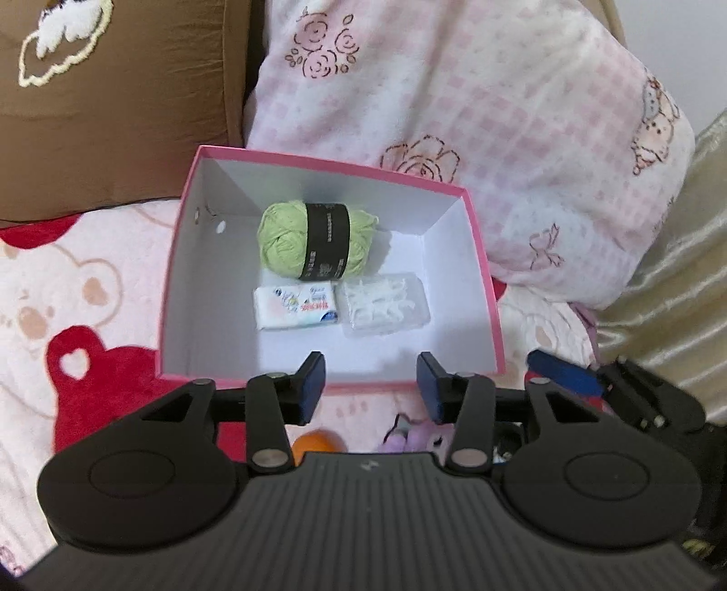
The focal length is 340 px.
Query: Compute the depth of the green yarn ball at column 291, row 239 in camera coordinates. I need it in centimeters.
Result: About 30.8 centimetres
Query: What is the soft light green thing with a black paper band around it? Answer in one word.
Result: Yarn
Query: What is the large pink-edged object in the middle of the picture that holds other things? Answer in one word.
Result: Box
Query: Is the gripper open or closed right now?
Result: It is open
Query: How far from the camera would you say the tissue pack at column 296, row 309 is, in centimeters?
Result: About 32.8 centimetres
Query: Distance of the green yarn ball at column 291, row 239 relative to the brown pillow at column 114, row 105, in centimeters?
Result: About 22.8 centimetres
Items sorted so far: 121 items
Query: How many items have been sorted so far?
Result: So far, 121 items have been sorted.
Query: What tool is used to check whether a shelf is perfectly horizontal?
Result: A spirit level
